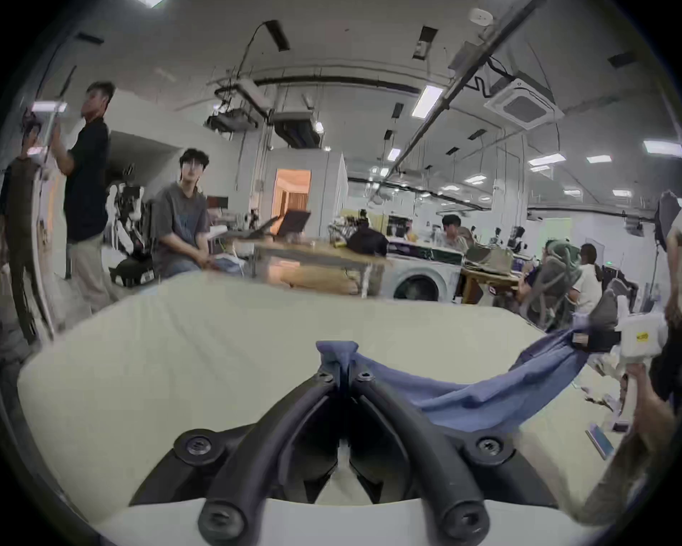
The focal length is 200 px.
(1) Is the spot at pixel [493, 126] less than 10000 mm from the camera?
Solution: Yes
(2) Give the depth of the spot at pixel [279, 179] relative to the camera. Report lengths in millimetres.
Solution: 5799 mm
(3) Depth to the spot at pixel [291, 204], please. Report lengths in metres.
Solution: 6.033 m
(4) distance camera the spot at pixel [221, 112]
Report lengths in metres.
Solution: 3.536 m
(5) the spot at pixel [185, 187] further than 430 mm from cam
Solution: Yes
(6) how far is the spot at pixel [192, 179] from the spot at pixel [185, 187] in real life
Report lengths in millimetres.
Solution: 79 mm
